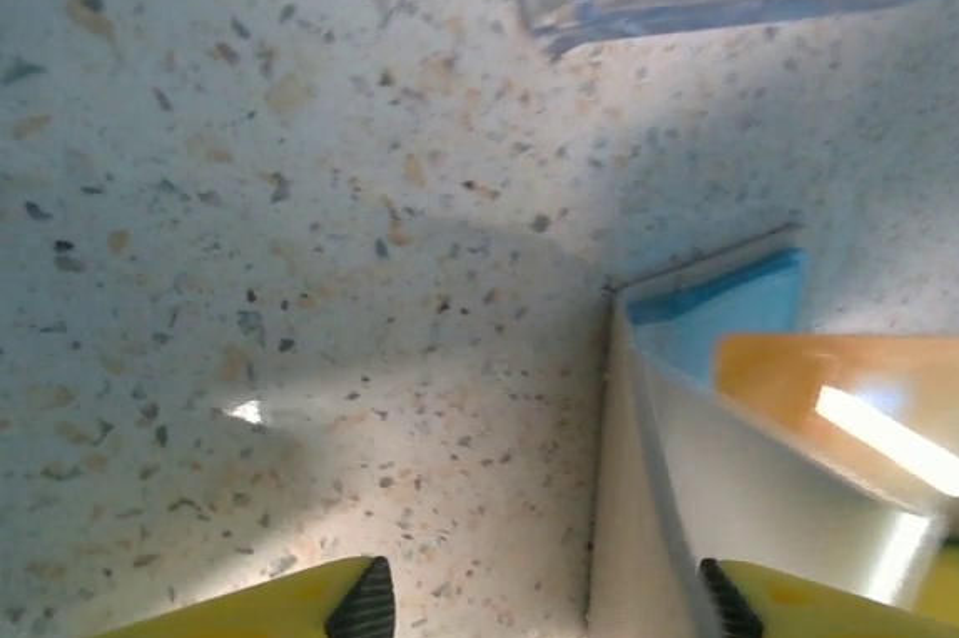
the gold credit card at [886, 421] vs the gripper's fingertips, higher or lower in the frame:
higher
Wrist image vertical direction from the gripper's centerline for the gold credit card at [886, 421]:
up
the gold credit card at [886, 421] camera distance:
0.105 m
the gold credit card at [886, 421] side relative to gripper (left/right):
right
